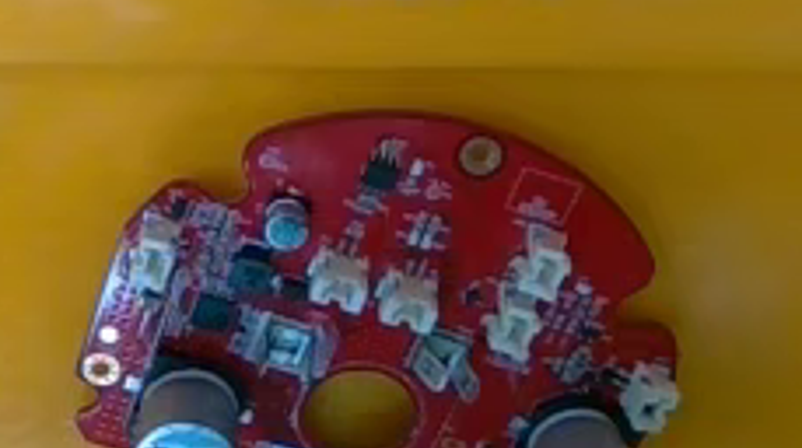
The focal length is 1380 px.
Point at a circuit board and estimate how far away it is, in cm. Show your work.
Location: (485, 281)
Edge pixels: (82, 350), (674, 350)
Apparent span = 674 - 82 = 592 px
Real span ≈ 9.4 cm
Distance from the camera = focal length * real span / apparent span = 1380 * 9.4 / 592 = 21.9 cm
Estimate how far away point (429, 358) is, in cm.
21.6
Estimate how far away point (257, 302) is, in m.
0.21
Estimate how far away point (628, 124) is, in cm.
21.5
